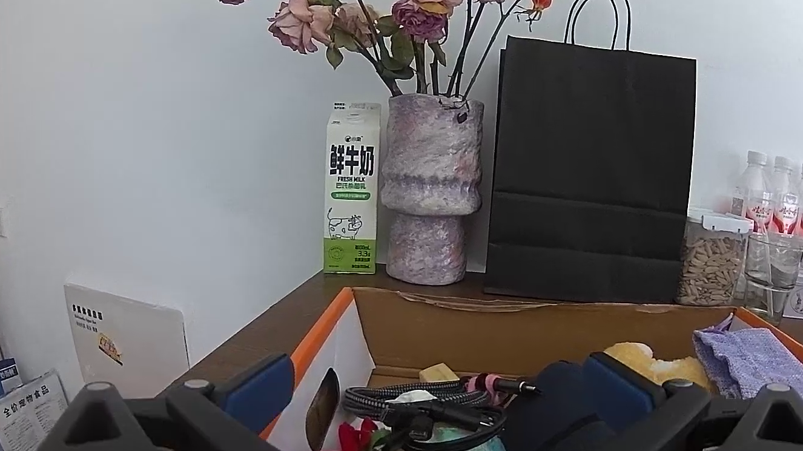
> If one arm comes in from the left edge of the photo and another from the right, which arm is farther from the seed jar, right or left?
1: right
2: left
2
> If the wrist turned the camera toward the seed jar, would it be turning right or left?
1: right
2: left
1
